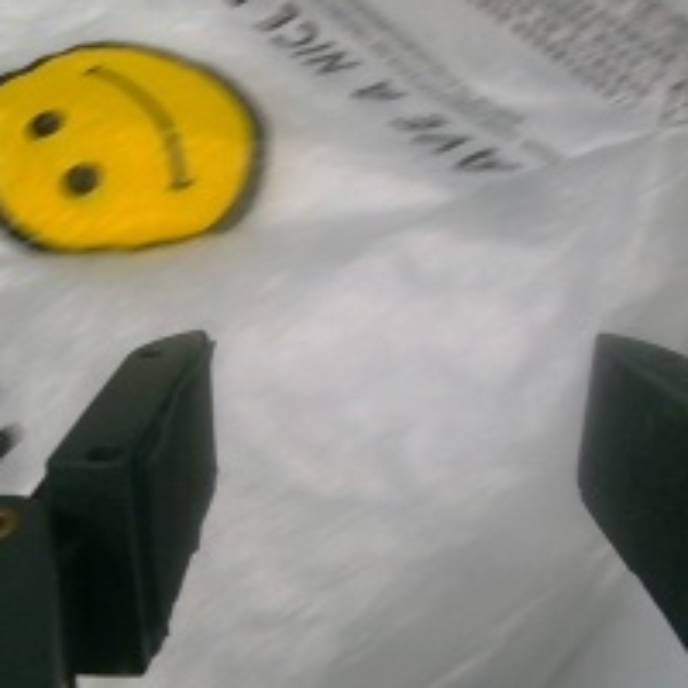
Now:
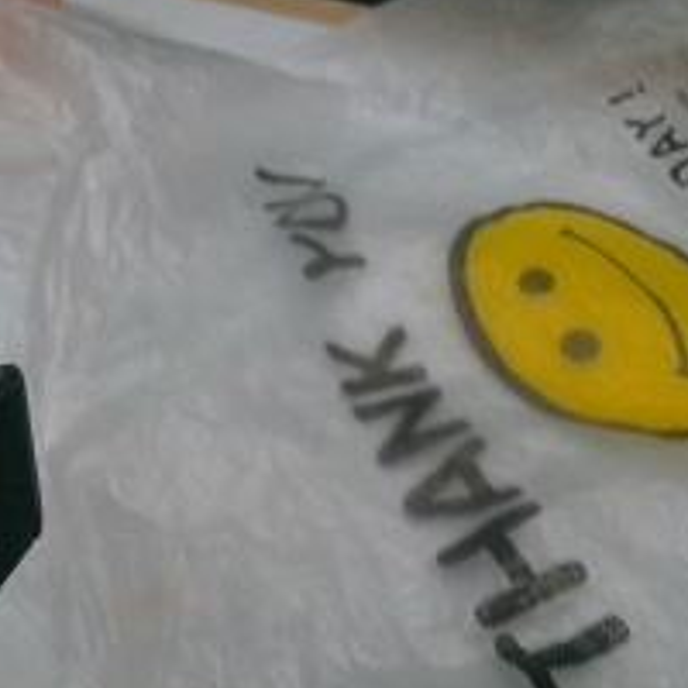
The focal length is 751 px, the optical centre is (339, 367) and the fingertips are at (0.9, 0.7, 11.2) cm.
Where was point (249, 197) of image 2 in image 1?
out of view
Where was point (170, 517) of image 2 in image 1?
out of view
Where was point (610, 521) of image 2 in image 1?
[50, 337]
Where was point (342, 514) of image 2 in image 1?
out of view
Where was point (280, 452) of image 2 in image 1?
out of view
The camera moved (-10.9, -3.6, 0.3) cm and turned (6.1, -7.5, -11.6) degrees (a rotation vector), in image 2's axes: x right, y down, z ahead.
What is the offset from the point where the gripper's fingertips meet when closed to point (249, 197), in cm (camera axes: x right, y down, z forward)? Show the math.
In image 1: out of view, so can't triangulate
Estimated depth: about 28.6 cm
Right of the camera = (x - centre x) * depth / focal length = (249 - 339) * 28.6 / 751 = -3.4 cm
Down from the camera = (y - centre y) * depth / focal length = (197 - 367) * 28.6 / 751 = -6.5 cm
Offset = (right, down, depth) - fingertips = (-3.4, -6.5, 28.6) - (0.9, 0.7, 11.2) = (-4.3, -7.2, 17.4) cm
Between the fingers? no
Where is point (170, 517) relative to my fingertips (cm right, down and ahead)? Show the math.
In image 1: out of view, so can't triangulate
Estimated depth: about 18.5 cm
Right of the camera = (x - centre x) * depth / focal length = (170 - 339) * 18.5 / 751 = -4.2 cm
Down from the camera = (y - centre y) * depth / focal length = (517 - 367) * 18.5 / 751 = 3.7 cm
Offset = (right, down, depth) - fingertips = (-4.2, 3.7, 18.5) - (0.9, 0.7, 11.2) = (-5.1, 3.0, 7.3) cm
Between the fingers? no
